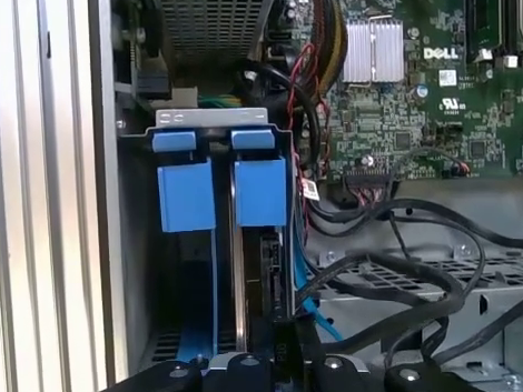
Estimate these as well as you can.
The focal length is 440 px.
Identify the one closer to the camera: the disk near [269, 267] or the surface at [444, 180]. the disk near [269, 267]
Distance of the surface at [85, 127] from the lens? No need to be exact. 12 inches
depth of the surface at [197, 326]
No need to be exact. 10 inches
What's the distance from my viewpoint to the surface at [324, 80]? No need to be exact. 10 inches
Which one is more distant from the lens: the surface at [260, 337] or the surface at [508, 348]? the surface at [508, 348]
